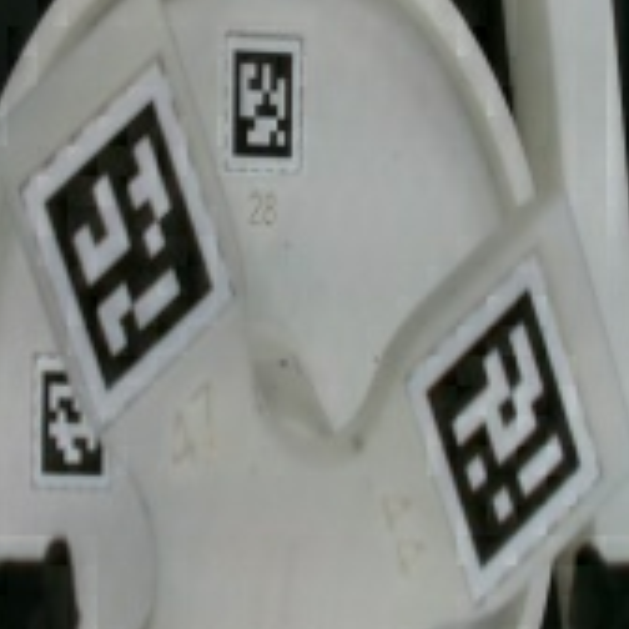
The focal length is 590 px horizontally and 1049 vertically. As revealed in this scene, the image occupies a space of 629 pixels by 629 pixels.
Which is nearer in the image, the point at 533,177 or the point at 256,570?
the point at 256,570

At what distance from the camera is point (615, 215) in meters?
0.190

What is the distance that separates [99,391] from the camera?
93mm

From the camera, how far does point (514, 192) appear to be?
0.661 feet

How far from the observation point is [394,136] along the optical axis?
20.7 cm

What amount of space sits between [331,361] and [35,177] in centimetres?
13.0

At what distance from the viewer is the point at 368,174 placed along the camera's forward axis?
20.7cm

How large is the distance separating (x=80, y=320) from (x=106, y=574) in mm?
126

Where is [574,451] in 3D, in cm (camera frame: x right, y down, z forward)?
(4.4, 1.3, 10.3)

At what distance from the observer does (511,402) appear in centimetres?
10.1

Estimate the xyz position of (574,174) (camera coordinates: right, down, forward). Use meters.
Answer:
(0.081, -0.025, 0.189)

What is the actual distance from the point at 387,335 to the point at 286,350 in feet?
0.118

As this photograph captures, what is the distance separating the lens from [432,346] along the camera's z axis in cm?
9.9

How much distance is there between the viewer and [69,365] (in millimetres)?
92

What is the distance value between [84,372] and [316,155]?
0.404ft

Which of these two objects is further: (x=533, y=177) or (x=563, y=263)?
(x=533, y=177)

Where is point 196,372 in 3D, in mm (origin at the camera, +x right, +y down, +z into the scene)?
(-19, 5, 95)

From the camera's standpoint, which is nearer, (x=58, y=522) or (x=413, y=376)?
(x=413, y=376)

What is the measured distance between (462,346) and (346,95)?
0.115 m

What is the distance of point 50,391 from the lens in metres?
0.198

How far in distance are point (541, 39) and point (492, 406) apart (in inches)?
4.55
